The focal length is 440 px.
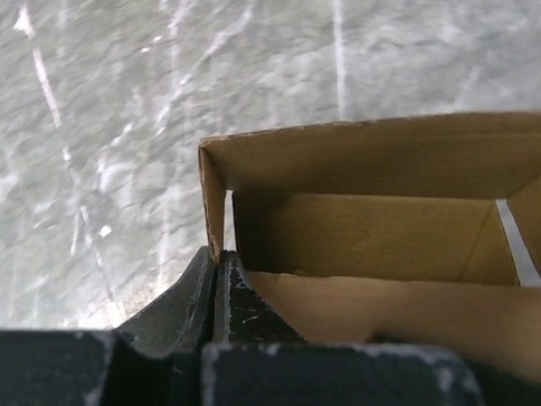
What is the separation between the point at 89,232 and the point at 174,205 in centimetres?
5.3

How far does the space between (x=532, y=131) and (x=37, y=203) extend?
0.251m

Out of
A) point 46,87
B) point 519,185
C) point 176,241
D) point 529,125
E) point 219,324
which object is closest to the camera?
point 219,324

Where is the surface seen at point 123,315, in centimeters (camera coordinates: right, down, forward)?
(-8.2, 6.3, 23.9)

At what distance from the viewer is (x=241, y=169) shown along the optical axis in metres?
0.144

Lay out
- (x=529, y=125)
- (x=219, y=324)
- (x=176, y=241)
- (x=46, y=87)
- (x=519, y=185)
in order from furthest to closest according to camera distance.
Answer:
(x=46, y=87) > (x=176, y=241) > (x=519, y=185) > (x=529, y=125) > (x=219, y=324)

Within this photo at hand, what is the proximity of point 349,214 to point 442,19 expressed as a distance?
0.179m

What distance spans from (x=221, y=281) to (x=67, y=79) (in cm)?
22.7

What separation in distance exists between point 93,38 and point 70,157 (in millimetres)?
84

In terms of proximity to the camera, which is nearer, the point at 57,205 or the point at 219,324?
the point at 219,324

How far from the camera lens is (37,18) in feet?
0.945

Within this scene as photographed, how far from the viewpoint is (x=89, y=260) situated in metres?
0.247

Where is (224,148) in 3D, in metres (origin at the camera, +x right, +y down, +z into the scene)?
(-0.013, -0.015, 0.121)

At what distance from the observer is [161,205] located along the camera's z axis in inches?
10.04

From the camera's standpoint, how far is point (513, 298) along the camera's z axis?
152mm

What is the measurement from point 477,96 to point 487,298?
162mm

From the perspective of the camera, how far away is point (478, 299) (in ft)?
0.499

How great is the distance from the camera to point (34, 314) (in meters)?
0.239

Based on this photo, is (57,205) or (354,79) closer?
(57,205)

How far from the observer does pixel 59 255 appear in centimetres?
24.7

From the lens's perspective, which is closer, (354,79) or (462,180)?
(462,180)

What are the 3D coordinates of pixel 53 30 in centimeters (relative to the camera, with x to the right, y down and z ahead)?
(-14.7, -11.7, 28.5)

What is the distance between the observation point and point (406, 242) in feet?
0.573
